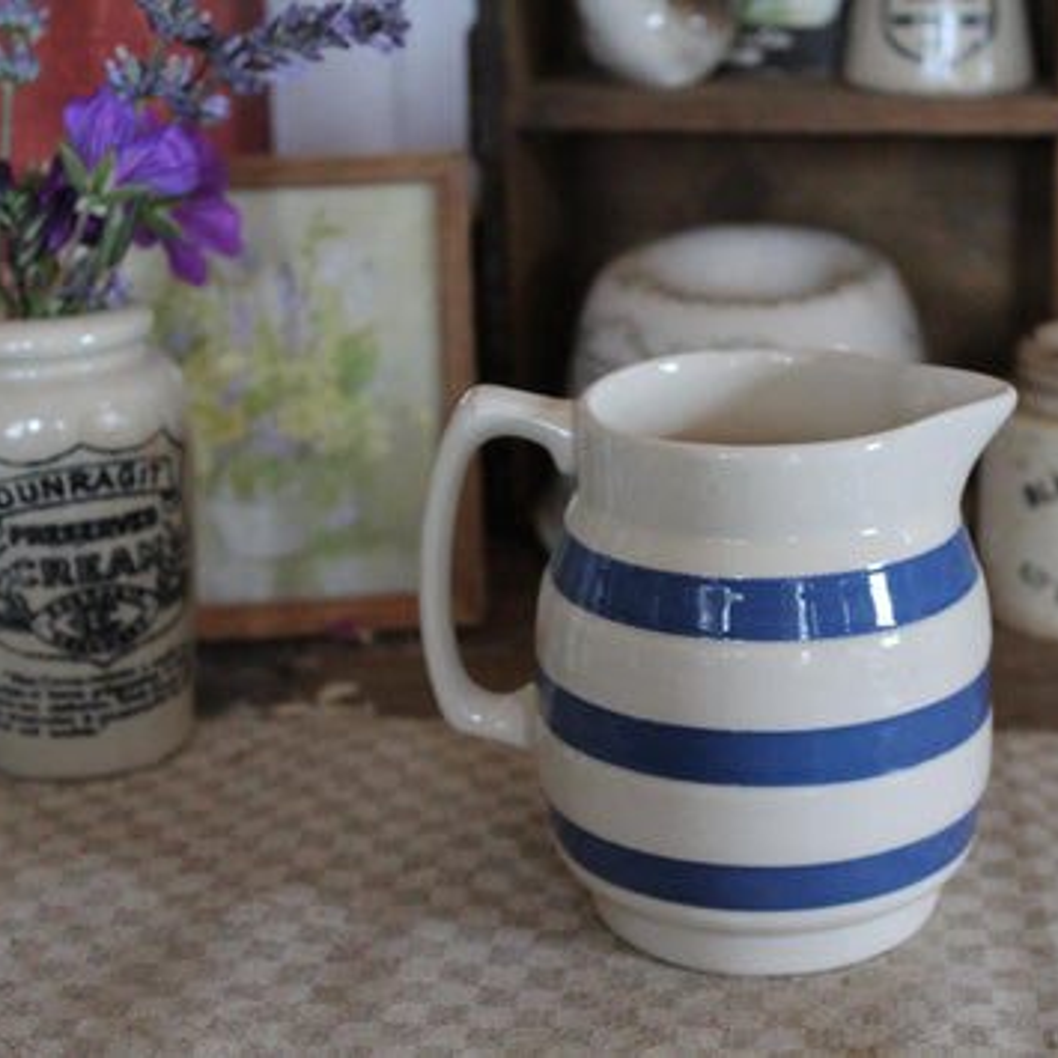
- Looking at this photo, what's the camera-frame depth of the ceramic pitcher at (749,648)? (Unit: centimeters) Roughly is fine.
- 81 centimeters
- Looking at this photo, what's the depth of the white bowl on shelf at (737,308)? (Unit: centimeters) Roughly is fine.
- 109 centimeters
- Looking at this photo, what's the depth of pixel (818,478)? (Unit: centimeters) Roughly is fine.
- 81 centimeters
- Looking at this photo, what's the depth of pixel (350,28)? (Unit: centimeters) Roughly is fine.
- 92 centimeters
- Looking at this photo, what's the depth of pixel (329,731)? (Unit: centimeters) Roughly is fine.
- 101 centimeters
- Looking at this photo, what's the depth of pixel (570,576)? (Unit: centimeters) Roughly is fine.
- 84 centimeters
